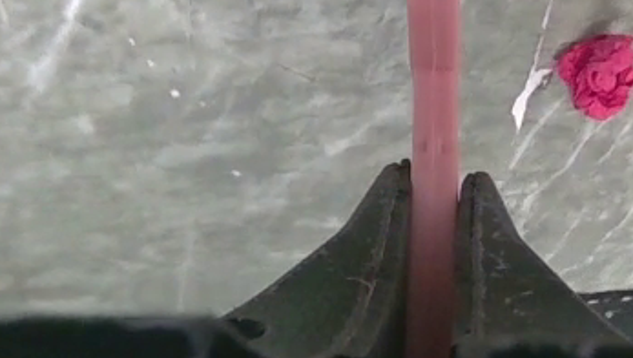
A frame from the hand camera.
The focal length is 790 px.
### Give me the depth of pixel (462, 163). Give it in cm. Answer in a sentence.
The depth is 36.0 centimetres.

### From where the camera stands, is pixel (542, 42) or pixel (562, 258) closer? Answer in a sentence.
Pixel (542, 42) is closer to the camera.

### Range to pixel (210, 221)? Give it in cm. Tell me briefly.
Approximately 35.3 centimetres.

### What's the range from the camera to pixel (92, 258)? Give it in cm. Tell me briefly.
35.3 centimetres, roughly.

### how far is pixel (345, 210) from pixel (562, 258) in real life
Give it in cm. Answer in a sentence.
My estimate is 12.6 centimetres.

### Distance of pixel (345, 210) from the lens? Give it in cm. Tell me briefly.
36.2 centimetres from the camera.

### what is distance of pixel (522, 64) to the camera
Give it in cm. Tell me briefly.
Around 33.6 centimetres.

